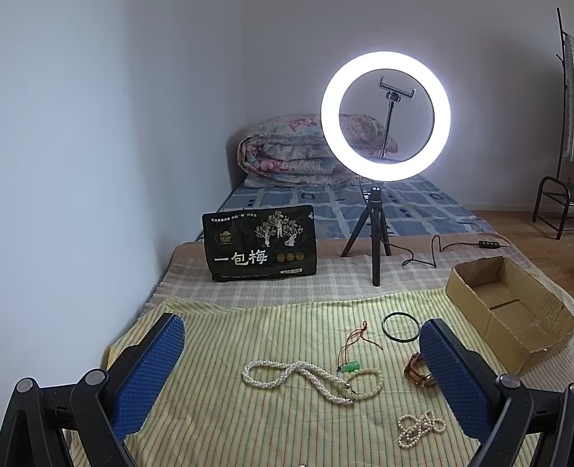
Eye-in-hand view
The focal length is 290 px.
Query: Is pixel <469, 419> in front of pixel <369, 96>, as seen from the camera? Return JSON.
Result: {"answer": true}
Query: Identify whichever of pixel <234, 385> and pixel <460, 110> lies farther from the camera. Return JSON.
Result: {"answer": "pixel <460, 110>"}
Query: Guess how far pixel <199, 288> is from the lens. Use cm. Return JSON.
Result: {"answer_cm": 58.9}
